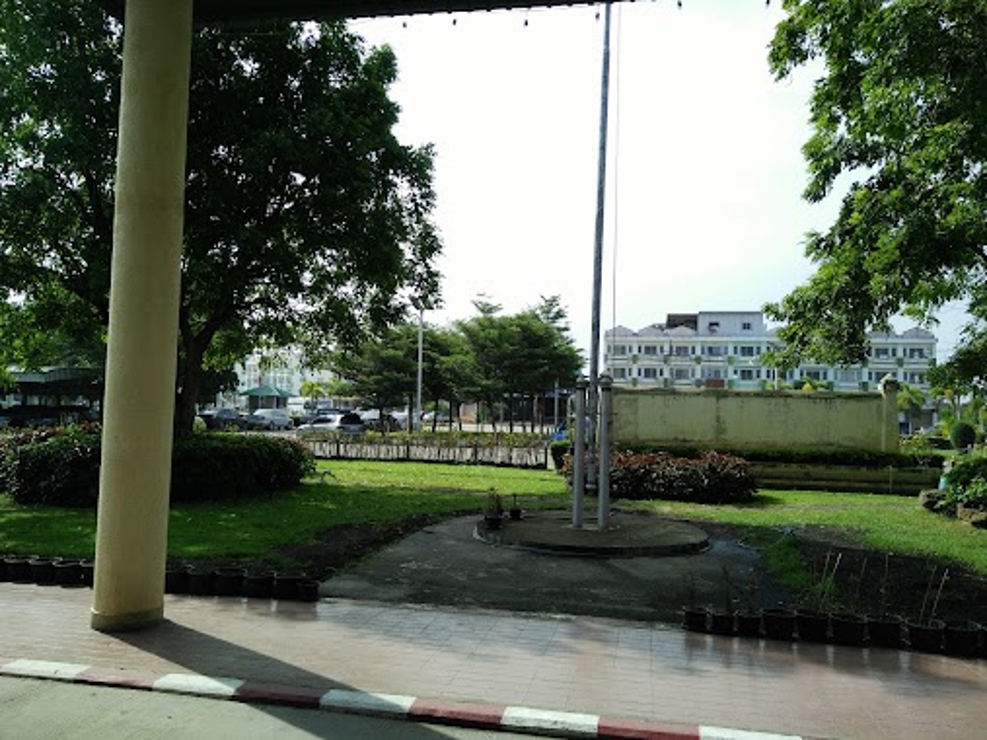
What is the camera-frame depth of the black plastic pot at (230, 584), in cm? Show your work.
Edge pixels: (214, 581), (243, 581)
True span across the view ≈ 29.4 cm
Apparent span = 243 - 214 = 29 px
Focal length ≈ 830 px
Distance from the camera = focal length * true span / apparent span = 830 * 29.4 / 29 = 841.4 cm
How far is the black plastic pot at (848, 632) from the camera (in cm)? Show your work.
Edge pixels: (830, 629), (867, 629)
True span across the view ≈ 30.9 cm
Apparent span = 867 - 830 = 37 px
Distance from the camera = focal length * true span / apparent span = 830 * 30.9 / 37 = 693.2 cm
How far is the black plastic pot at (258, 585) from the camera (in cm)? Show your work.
Edge pixels: (242, 585), (274, 585)
True span across the view ≈ 31.6 cm
Apparent span = 274 - 242 = 32 px
Distance from the camera = focal length * true span / apparent span = 830 * 31.6 / 32 = 819.6 cm
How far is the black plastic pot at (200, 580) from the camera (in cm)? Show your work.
Edge pixels: (186, 582), (214, 582)
True span across the view ≈ 28.1 cm
Apparent span = 214 - 186 = 28 px
Distance from the camera = focal length * true span / apparent span = 830 * 28.1 / 28 = 833.0 cm
